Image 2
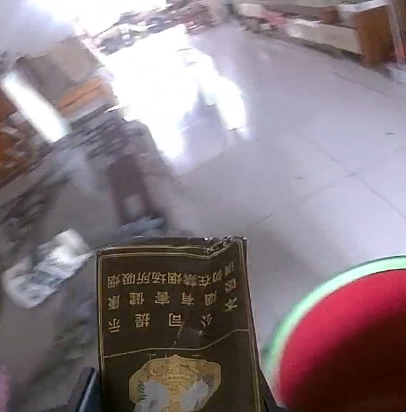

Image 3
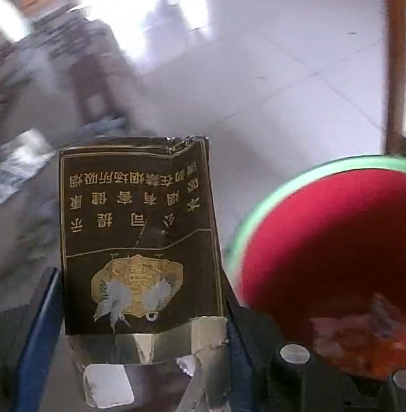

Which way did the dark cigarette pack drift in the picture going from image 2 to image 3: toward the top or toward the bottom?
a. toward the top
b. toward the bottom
a. toward the top
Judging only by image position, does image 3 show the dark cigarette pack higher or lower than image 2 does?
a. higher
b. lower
a. higher
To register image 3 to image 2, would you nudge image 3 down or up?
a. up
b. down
b. down
